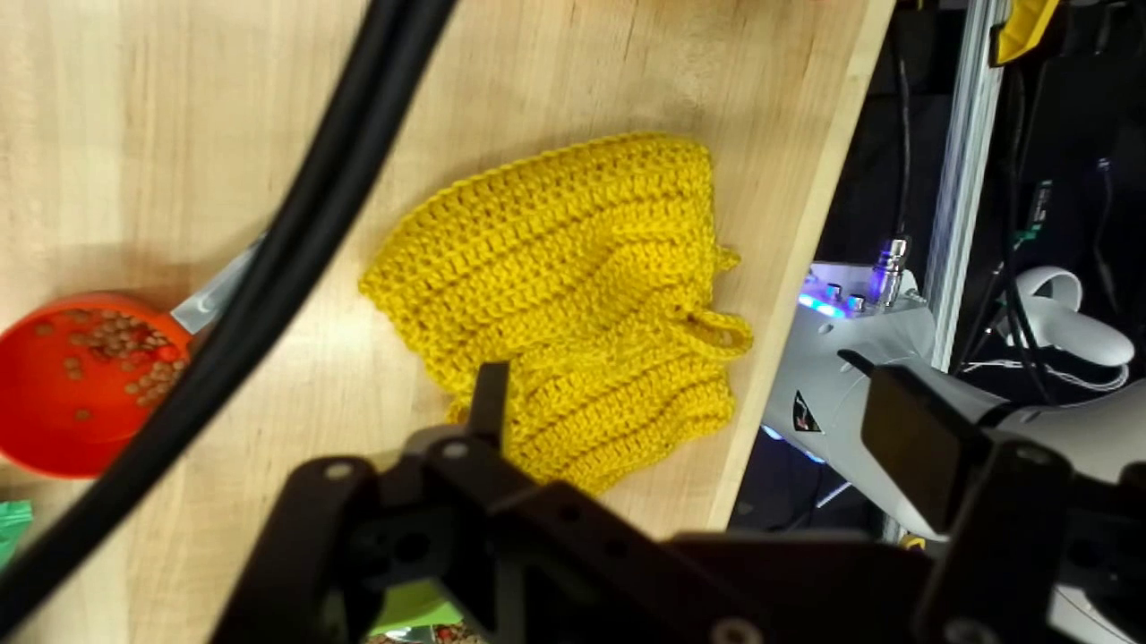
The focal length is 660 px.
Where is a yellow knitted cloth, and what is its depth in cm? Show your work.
Pixel: (574, 285)
Endpoints: (438, 387), (715, 236)
Size in the image = √((715 − 438)² + (387 − 236)²) = 315 px
True size ≈ 15.4 cm
Distance from the camera = focal length × true size / size in the image = 660 × 15.4 / 315 = 32.3 cm
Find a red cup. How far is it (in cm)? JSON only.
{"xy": [81, 385], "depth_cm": 28.9}
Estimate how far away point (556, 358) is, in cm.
33.5
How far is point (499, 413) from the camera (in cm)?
12.9
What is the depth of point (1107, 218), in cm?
72.3
